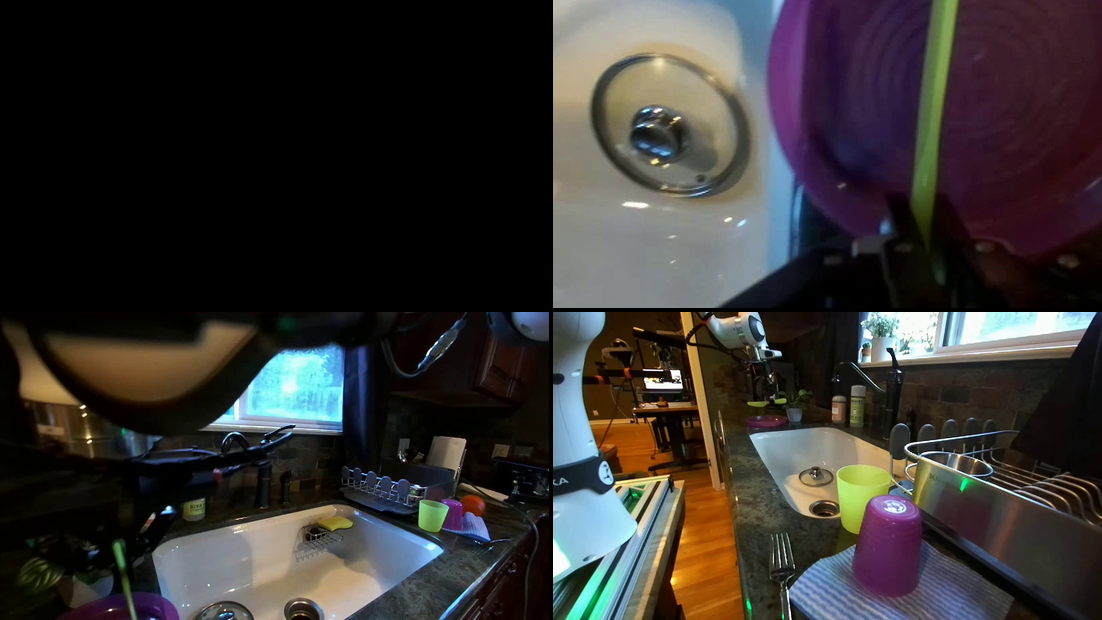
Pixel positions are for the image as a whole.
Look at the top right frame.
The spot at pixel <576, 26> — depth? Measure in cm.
about 47.1 centimeters
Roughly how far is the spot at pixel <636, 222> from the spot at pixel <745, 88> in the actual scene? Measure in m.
about 0.206 meters
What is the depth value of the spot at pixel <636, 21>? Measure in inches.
about 18.3 inches
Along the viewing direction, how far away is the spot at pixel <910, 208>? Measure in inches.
about 6.2 inches
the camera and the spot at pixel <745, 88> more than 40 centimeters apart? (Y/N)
Y
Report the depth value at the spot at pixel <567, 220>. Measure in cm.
about 54.8 centimeters
